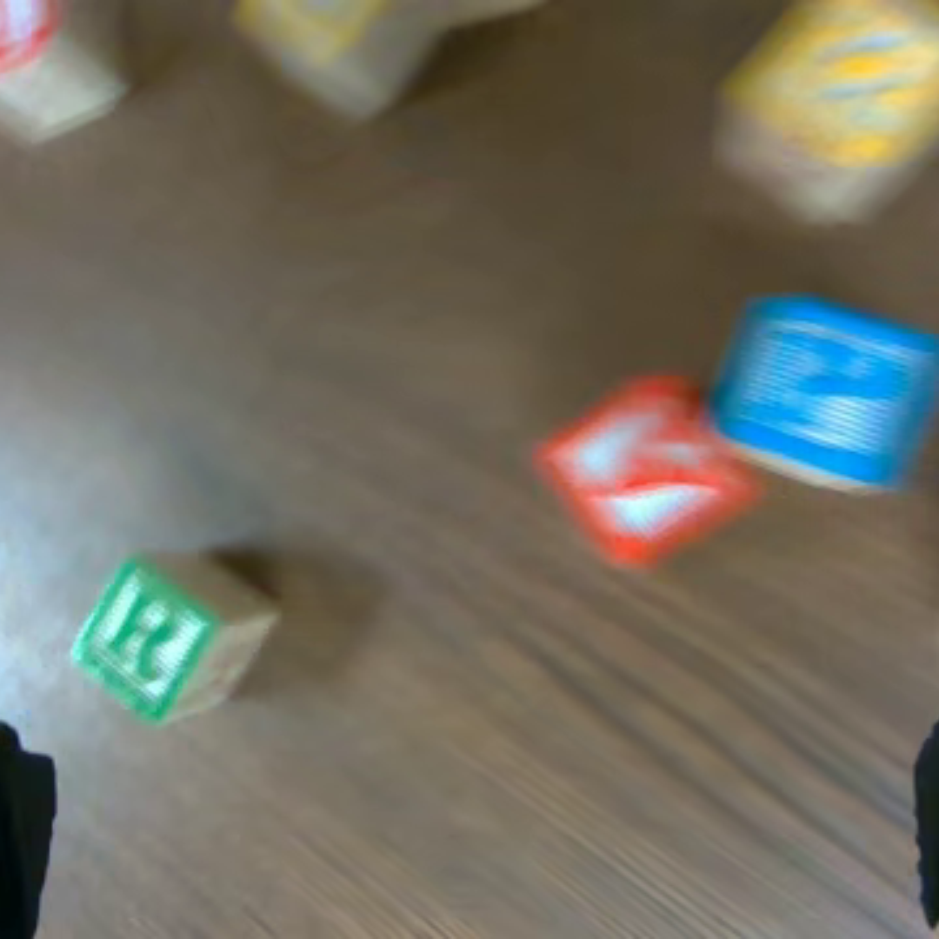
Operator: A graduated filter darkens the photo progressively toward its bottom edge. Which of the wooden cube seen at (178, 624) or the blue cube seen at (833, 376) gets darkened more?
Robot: the wooden cube
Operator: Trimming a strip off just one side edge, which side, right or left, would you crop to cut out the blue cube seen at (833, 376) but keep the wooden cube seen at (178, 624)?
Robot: right
